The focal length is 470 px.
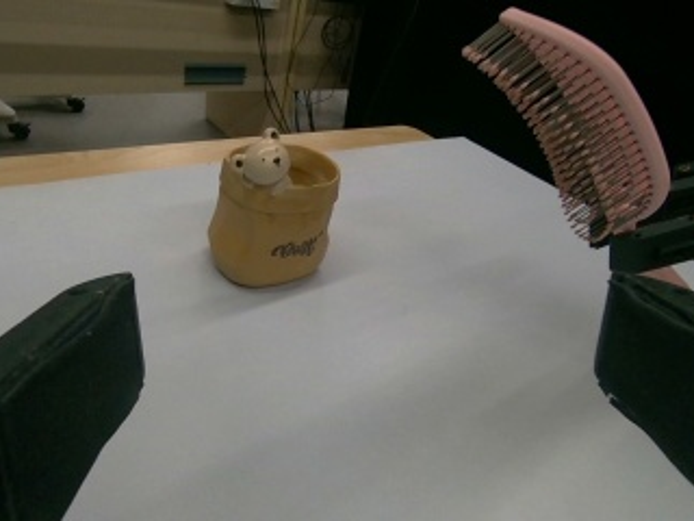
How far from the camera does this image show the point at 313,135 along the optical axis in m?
0.627

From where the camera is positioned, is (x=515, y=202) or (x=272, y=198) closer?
(x=272, y=198)

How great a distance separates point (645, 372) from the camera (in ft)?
0.267

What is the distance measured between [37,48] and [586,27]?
4.676 feet

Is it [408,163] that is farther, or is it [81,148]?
[81,148]

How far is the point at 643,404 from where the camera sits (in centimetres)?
8.3

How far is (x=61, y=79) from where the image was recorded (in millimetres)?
1244

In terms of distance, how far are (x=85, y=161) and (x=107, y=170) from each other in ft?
0.089

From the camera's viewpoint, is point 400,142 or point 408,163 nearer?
point 408,163

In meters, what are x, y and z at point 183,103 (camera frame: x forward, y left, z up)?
(2.247, 0.800, 0.767)

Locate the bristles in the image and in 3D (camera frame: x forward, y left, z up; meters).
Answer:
[571, 131], at (0.207, -0.096, 0.056)

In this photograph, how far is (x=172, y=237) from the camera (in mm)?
347

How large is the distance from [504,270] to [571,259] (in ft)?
0.286

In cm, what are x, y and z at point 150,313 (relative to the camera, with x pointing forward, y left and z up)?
(27.9, 12.0, -3.2)

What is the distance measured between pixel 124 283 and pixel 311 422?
0.184 meters

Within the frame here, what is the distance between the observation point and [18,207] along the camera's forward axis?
13.15 inches

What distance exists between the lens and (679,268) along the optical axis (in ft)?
1.606

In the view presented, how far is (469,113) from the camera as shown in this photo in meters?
1.605
